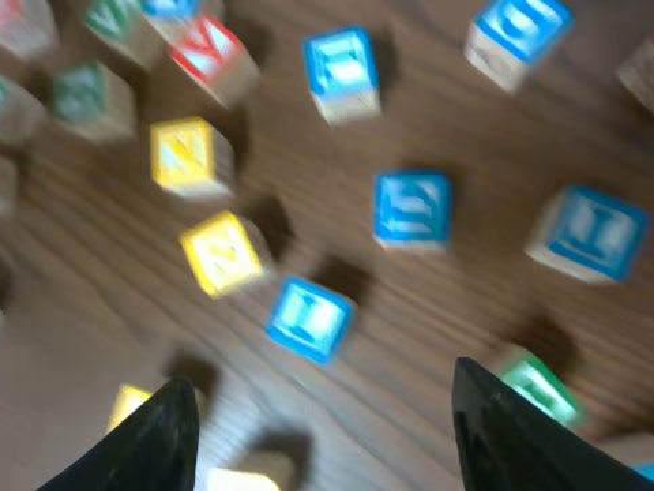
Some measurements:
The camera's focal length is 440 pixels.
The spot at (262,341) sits 233 millimeters from the camera.
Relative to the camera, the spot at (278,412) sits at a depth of 228 millimeters.
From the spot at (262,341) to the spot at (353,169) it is 103 millimeters.
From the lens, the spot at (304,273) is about 233 millimeters away.
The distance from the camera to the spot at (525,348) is 212 millimeters.
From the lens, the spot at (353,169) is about 235 millimeters away.
